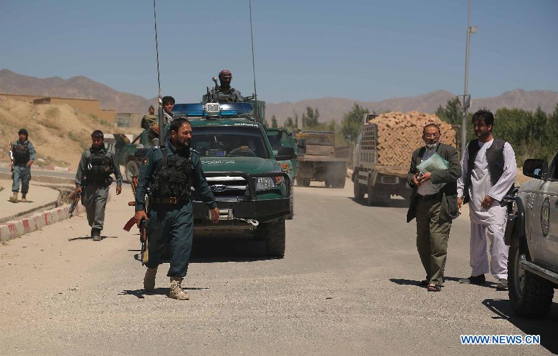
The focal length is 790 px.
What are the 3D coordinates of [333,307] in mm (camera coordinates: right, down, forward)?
(523, 1247, 7652)

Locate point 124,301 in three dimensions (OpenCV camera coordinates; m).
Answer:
(-1.55, 1.24, 7.96)

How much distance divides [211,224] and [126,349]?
4.72 m

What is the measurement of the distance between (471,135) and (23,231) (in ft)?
144

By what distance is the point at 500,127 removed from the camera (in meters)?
54.2

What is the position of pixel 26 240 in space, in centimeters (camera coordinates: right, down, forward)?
(-444, 109, 1393)

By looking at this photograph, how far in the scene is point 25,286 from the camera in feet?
29.3

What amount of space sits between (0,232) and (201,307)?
7052mm

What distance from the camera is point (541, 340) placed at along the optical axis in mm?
6422

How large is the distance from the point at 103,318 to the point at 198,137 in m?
5.41

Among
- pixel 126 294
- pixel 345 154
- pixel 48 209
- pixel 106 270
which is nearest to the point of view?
pixel 126 294

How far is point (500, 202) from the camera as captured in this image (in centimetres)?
906

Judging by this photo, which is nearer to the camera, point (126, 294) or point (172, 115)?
point (126, 294)

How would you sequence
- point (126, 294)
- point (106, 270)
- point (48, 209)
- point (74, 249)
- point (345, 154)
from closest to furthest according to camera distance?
point (126, 294), point (106, 270), point (74, 249), point (48, 209), point (345, 154)

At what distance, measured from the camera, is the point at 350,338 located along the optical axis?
6.38 meters

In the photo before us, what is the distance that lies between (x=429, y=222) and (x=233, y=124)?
458 centimetres

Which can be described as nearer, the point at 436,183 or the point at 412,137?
the point at 436,183

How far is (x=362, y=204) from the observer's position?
24.2 metres

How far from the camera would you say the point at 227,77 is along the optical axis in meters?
16.7

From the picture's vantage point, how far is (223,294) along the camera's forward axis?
8.32 meters

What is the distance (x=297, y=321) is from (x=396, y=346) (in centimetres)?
113

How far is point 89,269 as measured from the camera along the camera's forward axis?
408 inches
